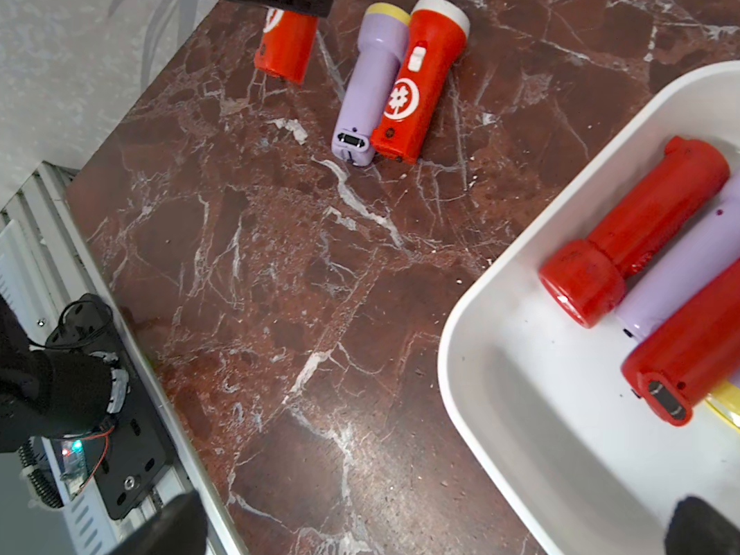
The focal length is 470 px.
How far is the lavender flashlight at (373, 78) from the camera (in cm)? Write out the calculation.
Physical size ≈ 12.4 cm
Edge pixels: (351, 163), (392, 5)
Apparent size = √((392 − 351)² + (163 − 5)²) = 163 px
Distance from the camera = focal length × physical size / apparent size = 470 × 12.4 / 163 = 35.8 cm
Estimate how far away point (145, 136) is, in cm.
51.6
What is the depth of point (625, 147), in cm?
26.2
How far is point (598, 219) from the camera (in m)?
0.301
